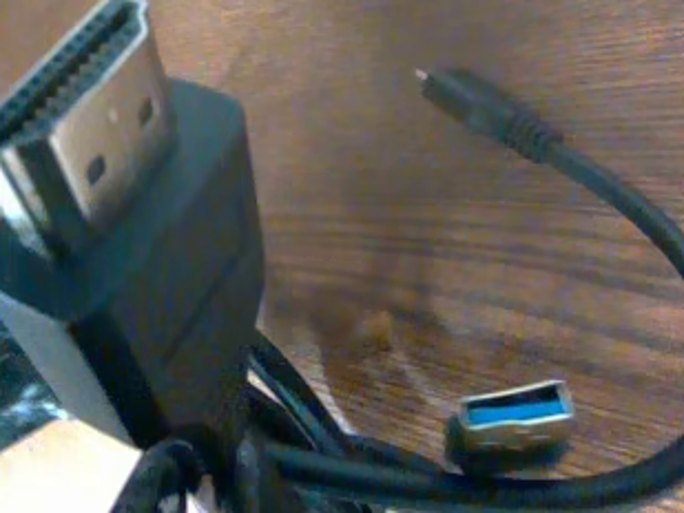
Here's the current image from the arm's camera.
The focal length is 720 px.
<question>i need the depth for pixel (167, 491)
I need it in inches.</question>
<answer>2.9 inches</answer>
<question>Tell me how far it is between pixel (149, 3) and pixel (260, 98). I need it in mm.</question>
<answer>103 millimeters</answer>
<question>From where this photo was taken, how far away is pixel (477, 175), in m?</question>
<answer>0.207 meters</answer>
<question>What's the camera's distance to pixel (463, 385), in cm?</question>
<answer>20.3 centimeters</answer>
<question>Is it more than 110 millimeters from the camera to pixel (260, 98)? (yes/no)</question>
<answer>yes</answer>
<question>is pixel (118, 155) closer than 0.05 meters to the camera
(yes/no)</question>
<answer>no</answer>
